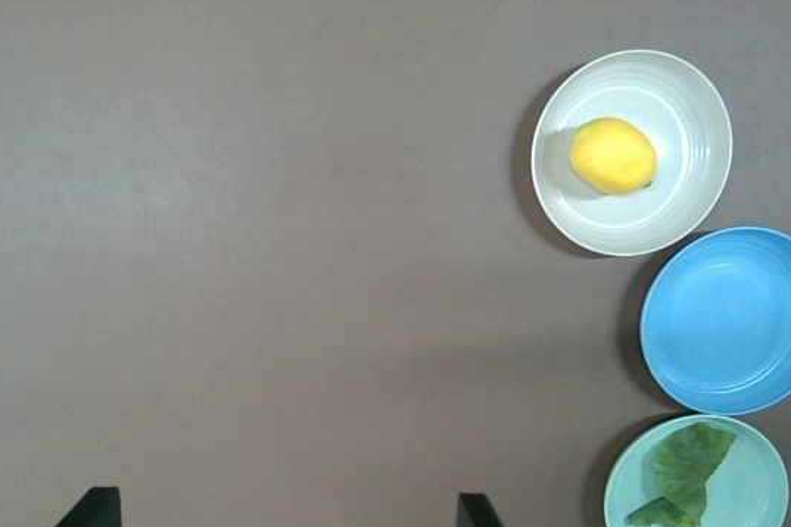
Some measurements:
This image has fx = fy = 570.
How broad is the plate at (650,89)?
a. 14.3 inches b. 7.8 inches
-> b. 7.8 inches
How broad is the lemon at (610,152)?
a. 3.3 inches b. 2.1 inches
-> a. 3.3 inches
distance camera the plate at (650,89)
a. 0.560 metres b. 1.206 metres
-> a. 0.560 metres
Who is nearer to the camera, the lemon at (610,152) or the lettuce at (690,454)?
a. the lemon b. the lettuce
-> a. the lemon
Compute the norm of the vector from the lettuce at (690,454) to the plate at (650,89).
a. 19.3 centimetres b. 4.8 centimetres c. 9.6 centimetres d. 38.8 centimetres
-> d. 38.8 centimetres
